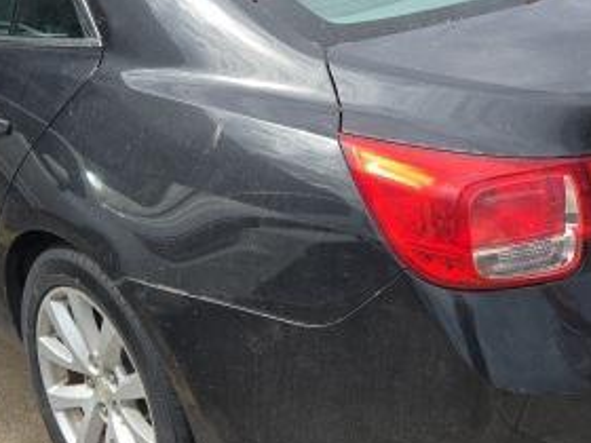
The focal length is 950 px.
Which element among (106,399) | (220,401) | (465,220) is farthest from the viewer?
(106,399)

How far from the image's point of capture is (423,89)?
1683 millimetres

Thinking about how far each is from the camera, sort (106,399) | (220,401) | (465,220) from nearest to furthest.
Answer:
(465,220) → (220,401) → (106,399)

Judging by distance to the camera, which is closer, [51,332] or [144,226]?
[144,226]

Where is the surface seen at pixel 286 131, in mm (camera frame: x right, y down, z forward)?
(-18, -167, 1761)

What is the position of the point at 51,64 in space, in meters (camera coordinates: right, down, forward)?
(-0.59, -0.38, 2.23)

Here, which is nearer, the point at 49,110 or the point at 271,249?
the point at 271,249

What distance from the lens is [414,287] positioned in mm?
1614

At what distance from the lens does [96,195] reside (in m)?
2.05

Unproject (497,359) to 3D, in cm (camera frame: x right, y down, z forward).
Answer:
(32, 22, 159)

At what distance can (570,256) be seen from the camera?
161cm

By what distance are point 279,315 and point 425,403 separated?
0.30 m

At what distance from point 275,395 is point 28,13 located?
3.96ft

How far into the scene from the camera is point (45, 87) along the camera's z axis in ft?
7.30

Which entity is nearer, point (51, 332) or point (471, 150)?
point (471, 150)

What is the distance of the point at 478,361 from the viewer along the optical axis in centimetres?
159

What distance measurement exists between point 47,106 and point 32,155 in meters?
0.12

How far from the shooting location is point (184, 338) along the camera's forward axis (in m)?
1.91

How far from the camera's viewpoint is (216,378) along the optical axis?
1.90m

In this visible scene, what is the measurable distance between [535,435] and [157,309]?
762 mm

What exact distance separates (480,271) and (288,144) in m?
0.42

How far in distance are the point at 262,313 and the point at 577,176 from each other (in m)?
0.61

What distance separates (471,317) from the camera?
5.22 feet
